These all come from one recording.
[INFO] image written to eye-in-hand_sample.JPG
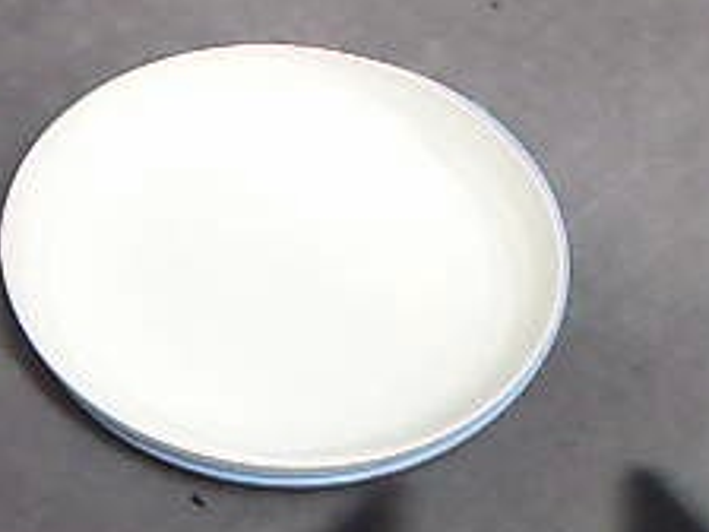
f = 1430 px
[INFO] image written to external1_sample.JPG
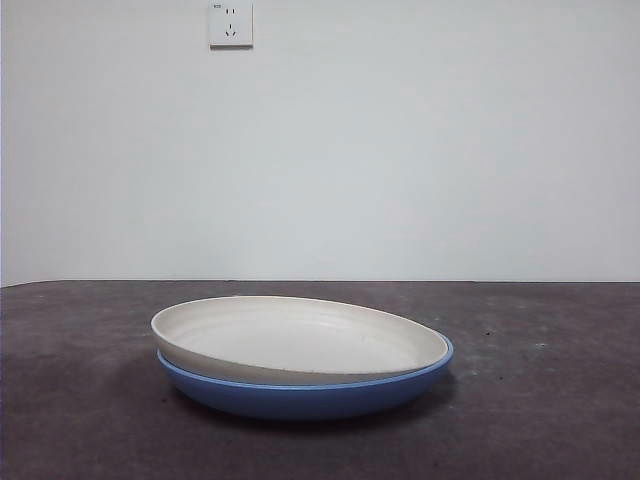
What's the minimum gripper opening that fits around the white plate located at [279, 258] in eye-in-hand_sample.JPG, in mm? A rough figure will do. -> 207
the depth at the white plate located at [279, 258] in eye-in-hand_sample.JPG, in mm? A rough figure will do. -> 547
